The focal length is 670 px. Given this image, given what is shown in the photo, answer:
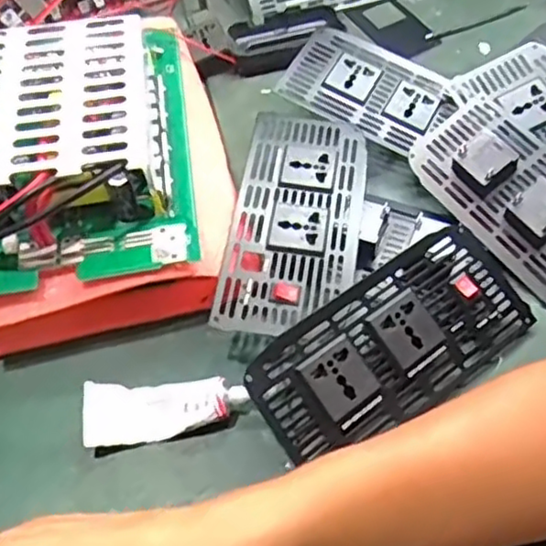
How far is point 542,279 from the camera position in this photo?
1.528 ft

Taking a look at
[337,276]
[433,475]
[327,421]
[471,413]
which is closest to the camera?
[433,475]

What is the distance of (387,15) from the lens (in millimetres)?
648

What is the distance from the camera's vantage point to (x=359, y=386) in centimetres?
41.8

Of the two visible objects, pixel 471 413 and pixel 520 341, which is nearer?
pixel 471 413

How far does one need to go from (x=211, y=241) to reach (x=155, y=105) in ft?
0.373

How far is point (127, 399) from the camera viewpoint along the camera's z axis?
43.9 cm

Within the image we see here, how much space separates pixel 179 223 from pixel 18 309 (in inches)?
4.50

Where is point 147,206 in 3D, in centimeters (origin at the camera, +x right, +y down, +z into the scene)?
(-8.6, -4.6, 46.5)

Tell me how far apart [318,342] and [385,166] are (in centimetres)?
19.2

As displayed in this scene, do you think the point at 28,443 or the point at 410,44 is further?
the point at 410,44

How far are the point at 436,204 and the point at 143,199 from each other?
0.224m

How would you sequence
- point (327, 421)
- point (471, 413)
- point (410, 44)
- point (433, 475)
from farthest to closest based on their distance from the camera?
point (410, 44) > point (327, 421) > point (471, 413) > point (433, 475)

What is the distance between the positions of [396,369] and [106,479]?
192 millimetres

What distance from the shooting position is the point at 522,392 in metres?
0.344

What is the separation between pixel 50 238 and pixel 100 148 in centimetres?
6.8

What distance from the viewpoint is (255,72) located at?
0.613 m

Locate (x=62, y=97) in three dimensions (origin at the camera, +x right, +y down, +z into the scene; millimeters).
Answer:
(-142, -120, 460)

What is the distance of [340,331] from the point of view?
428 millimetres

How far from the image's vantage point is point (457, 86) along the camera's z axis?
20.96 inches

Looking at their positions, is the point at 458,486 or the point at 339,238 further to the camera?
the point at 339,238

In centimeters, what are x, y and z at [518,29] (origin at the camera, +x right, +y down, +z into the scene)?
(23.4, -23.2, 60.9)

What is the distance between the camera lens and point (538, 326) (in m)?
0.456
